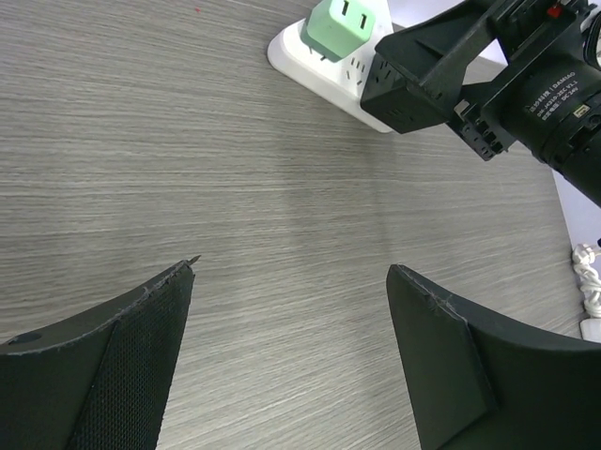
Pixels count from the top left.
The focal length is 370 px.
pixel [524, 366] range from camera (centimetres): 6.3
deeper of pixel [298, 100] and pixel [266, 378]: pixel [298, 100]
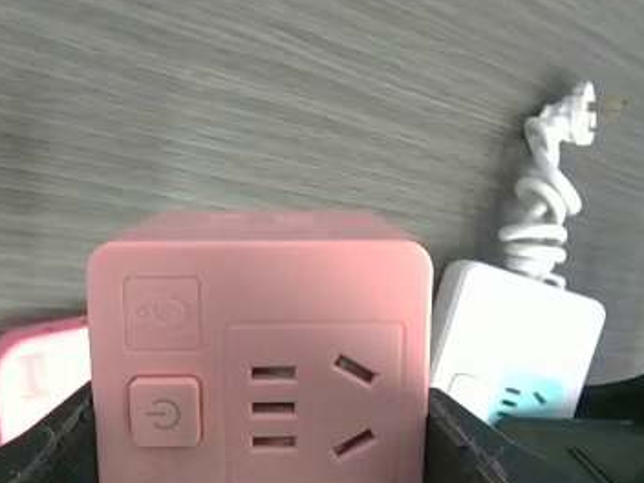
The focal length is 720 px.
pixel [370, 103] range from camera (centimetres): 33.0
deeper of pixel [57, 251] and pixel [414, 17]: pixel [414, 17]
